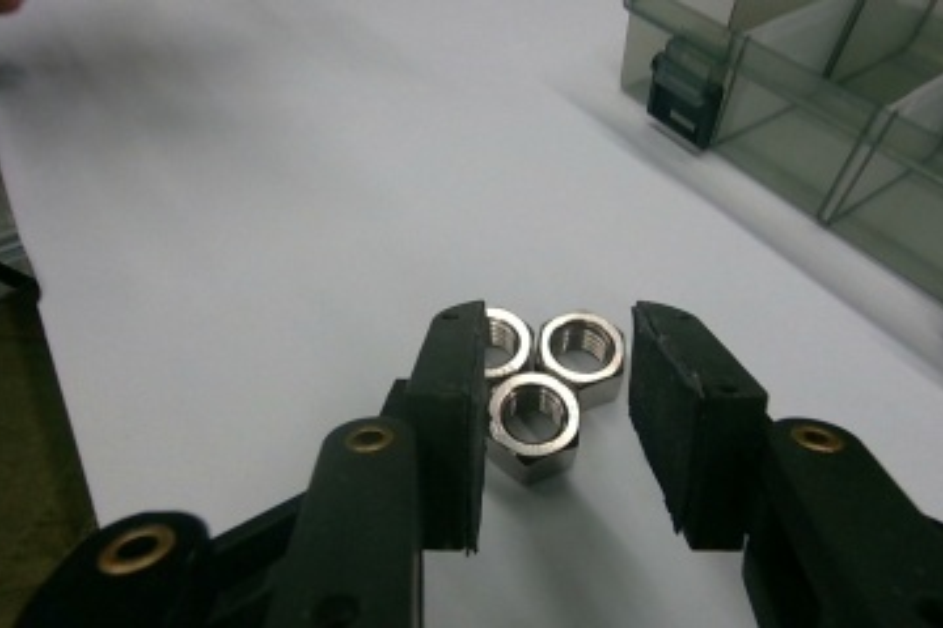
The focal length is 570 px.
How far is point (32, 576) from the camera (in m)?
0.181
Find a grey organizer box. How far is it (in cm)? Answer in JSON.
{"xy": [823, 87], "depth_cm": 15.3}
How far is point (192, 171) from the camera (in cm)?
19.3
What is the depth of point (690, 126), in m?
0.194
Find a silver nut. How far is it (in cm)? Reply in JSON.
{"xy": [530, 396], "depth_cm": 12.2}
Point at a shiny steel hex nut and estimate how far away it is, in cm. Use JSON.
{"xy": [512, 333], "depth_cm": 13.8}
